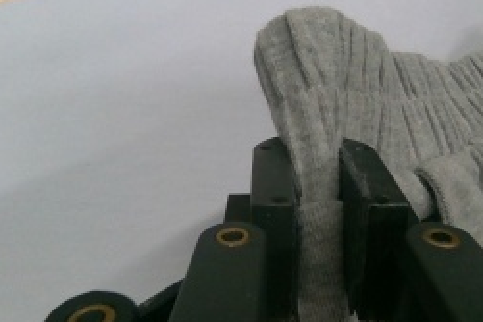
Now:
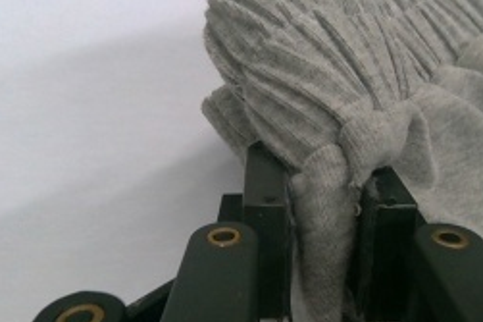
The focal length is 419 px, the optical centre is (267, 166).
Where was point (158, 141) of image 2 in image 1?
[187, 168]
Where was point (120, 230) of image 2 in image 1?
[156, 250]
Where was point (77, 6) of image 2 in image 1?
[108, 39]
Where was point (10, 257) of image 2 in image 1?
[61, 275]
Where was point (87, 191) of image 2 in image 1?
[126, 215]
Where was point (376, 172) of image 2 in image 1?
moved
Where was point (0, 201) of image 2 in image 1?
[49, 223]
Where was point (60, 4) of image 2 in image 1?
[92, 37]
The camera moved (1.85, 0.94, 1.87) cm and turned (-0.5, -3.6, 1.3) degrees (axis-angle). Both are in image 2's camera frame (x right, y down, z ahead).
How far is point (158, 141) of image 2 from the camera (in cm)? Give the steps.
Match in image 1: (187, 168)
Lens distortion: small
Without the rotation = (187, 168) rotated by (0.5, 3.6, -1.3) degrees = (214, 166)
Parallax in x = 214 - 158 = 56 px
Pixels from centre = 214 - 267 = -53 px
Depth = (focal length · move right - pixels from centre · move ahead) / parallax = (419 · 1.85 - (-53) · 1.87) / 56 = (775.15 - (-99.11)) / 56 = 874.26 / 56 = 15.6 cm
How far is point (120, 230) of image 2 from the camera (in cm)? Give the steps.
Match in image 1: (156, 250)
Lens distortion: small
Without the rotation = (156, 250) rotated by (0.5, 3.6, -1.3) degrees = (186, 247)
Parallax in x = 186 - 120 = 66 px
Pixels from centre = 186 - 267 = -81 px
Depth = (focal length · move right - pixels from centre · move ahead) / parallax = (419 · 1.85 - (-81) · 1.87) / 66 = (775.15 - (-151.47)) / 66 = 926.62 / 66 = 14.0 cm
